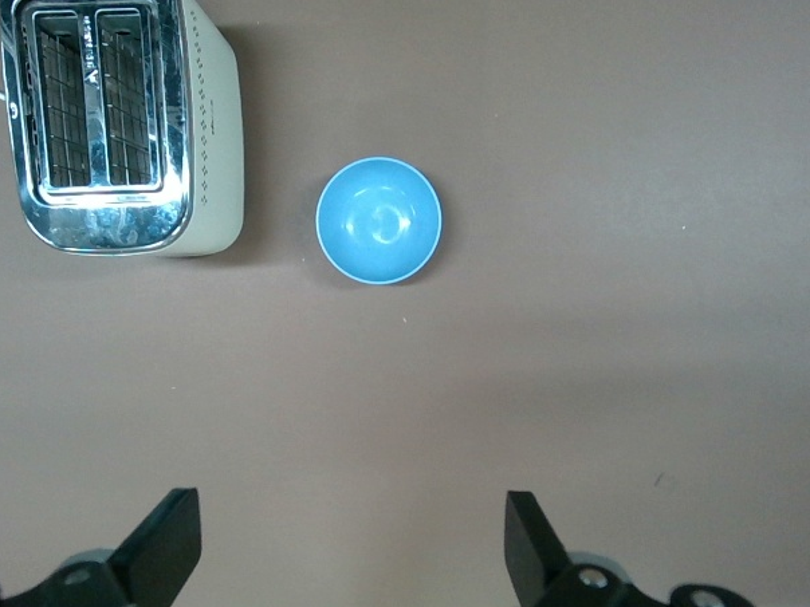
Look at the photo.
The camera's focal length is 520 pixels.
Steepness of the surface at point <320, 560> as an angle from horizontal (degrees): 0°
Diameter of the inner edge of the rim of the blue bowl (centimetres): 12.6cm
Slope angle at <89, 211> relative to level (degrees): 2°
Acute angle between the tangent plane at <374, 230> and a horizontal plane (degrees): 2°
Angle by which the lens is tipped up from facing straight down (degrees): 5°
